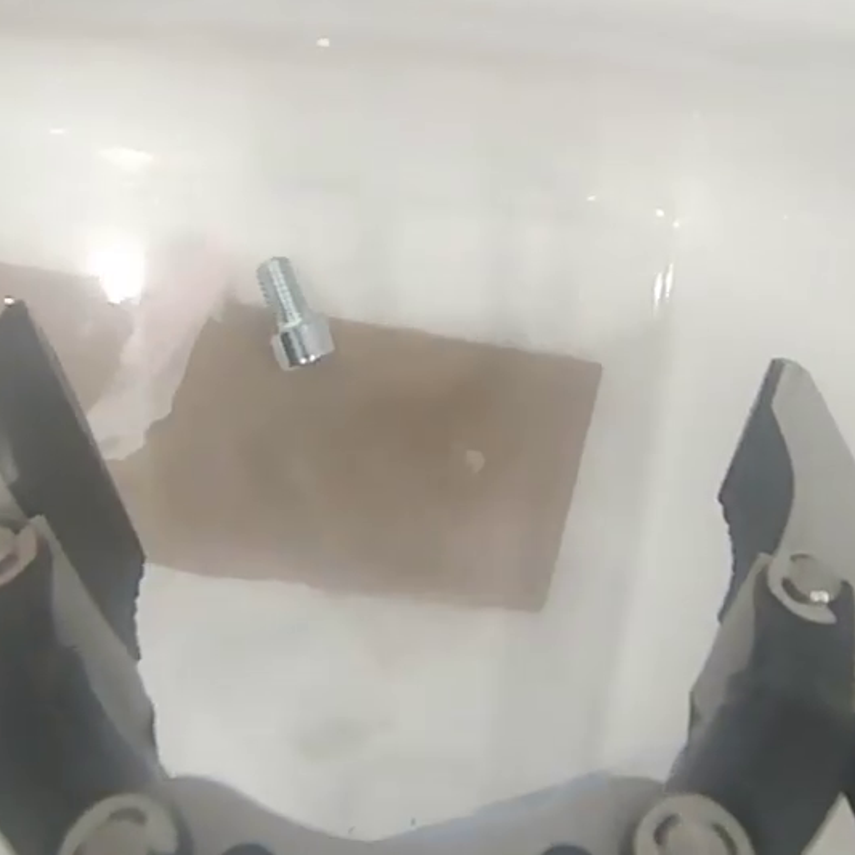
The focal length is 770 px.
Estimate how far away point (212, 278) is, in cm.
15.7
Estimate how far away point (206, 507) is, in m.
0.17
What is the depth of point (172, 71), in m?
0.15
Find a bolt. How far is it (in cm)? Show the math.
Position in the image: (303, 342)
Edges: (281, 257), (307, 362)
Size in the image = √((307 - 281)² + (362 - 257)²) = 108 px
Physical size ≈ 2.2 cm
Distance from the camera = focal length × physical size / size in the image = 770 × 2.2 / 108 = 15.7 cm
